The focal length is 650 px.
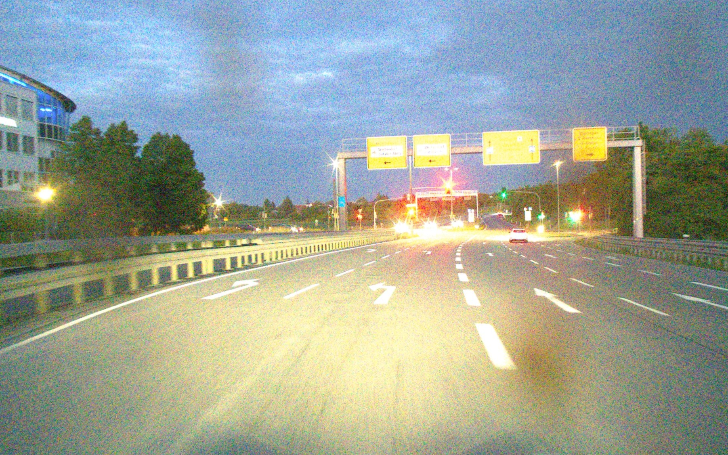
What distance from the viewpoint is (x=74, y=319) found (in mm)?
10713

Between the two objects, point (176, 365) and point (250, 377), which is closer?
point (250, 377)

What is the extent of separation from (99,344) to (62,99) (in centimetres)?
7586

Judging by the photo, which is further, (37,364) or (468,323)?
(468,323)

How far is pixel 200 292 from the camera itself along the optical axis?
14806 millimetres

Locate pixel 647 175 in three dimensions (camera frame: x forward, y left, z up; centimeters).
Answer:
(5434, -2375, 417)

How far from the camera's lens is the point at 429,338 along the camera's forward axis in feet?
30.1

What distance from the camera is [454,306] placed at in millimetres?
13142

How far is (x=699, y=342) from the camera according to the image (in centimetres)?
949

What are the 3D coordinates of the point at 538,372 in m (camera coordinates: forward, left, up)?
(7.13, -1.91, -1.52)

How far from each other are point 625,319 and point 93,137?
175 feet

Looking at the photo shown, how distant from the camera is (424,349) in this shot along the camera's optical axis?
8434mm

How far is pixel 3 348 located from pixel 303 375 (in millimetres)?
4317

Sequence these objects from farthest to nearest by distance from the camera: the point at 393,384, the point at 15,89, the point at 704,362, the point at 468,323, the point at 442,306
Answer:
1. the point at 15,89
2. the point at 442,306
3. the point at 468,323
4. the point at 704,362
5. the point at 393,384

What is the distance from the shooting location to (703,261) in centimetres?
3236

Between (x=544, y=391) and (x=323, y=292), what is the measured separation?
9.56m

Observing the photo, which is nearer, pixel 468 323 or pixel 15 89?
pixel 468 323

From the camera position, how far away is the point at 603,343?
921 cm

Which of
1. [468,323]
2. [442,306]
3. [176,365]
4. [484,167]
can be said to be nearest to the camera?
[176,365]

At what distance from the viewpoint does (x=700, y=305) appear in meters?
14.6

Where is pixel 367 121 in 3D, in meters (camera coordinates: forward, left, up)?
(48.58, -0.24, 7.52)

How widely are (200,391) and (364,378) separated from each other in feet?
5.33

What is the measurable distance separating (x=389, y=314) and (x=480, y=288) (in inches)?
255
